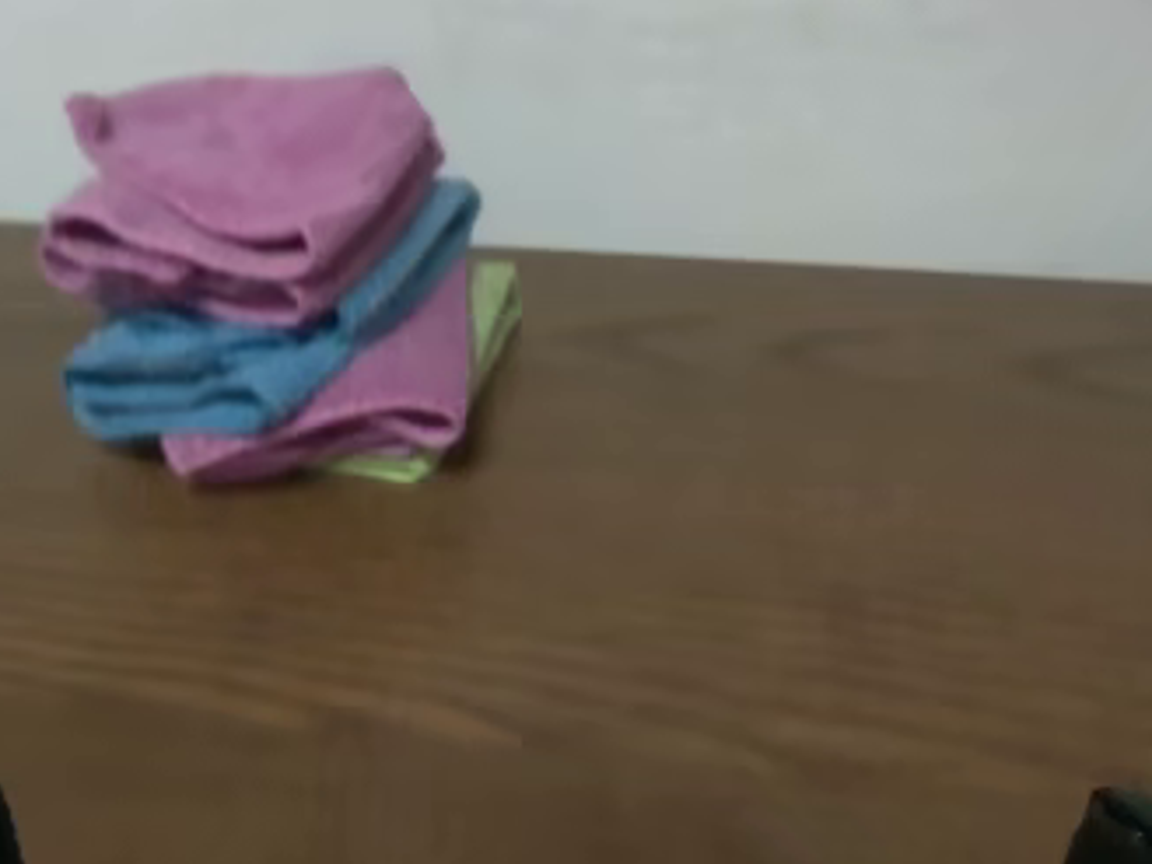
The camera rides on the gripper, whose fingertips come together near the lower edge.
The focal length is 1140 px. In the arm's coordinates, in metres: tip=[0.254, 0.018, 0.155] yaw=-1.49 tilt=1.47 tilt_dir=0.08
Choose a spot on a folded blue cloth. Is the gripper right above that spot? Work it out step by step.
Folded blue cloth: at (260, 358)
Spot straight below the gripper: below the picture
Offset right in the picture ≈ -0.091 m
Offset up in the picture ≈ 0.289 m
Picture right, in the arm's axes = (cos(yaw), sin(yaw)) = (cos(-1.49), sin(-1.49)) = (0.081, -0.997)
Picture up, in the arm's axes = (-sin(yaw), cos(yaw)) = (0.997, 0.081)
Move = offset right × picture right + offset up × picture up = -0.091 × (0.081, -0.997) + 0.289 × (0.997, 0.081) = (0.281, 0.114) m
New position = tip + move = (0.254, 0.018) + (0.281, 0.114) = (0.535, 0.132) m
Length of the move = √(0.281² + 0.114²) = 0.303 m
Lined up (within 0.02 m)? 0.303 ≥ 0.02, so no
